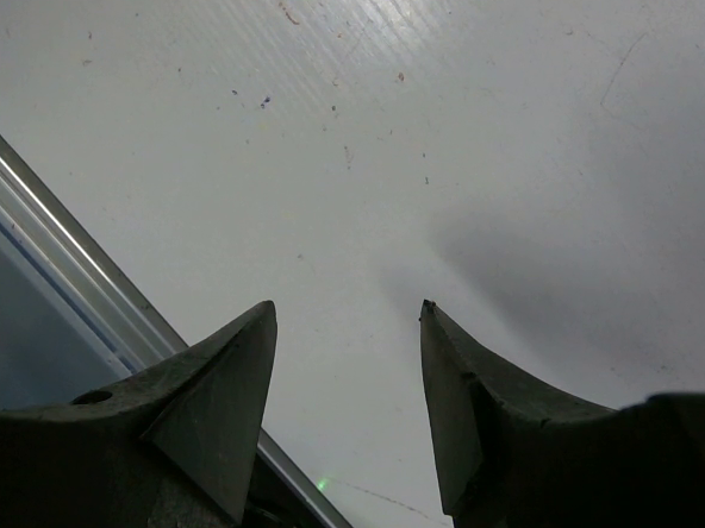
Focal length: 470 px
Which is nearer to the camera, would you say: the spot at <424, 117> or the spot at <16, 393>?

spot at <424, 117>

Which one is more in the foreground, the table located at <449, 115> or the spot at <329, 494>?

table located at <449, 115>

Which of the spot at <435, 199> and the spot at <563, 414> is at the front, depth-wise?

spot at <563, 414>

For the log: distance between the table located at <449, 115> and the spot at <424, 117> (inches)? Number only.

0.4

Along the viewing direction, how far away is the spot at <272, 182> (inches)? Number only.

8.6

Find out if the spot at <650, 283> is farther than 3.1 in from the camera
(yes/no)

yes

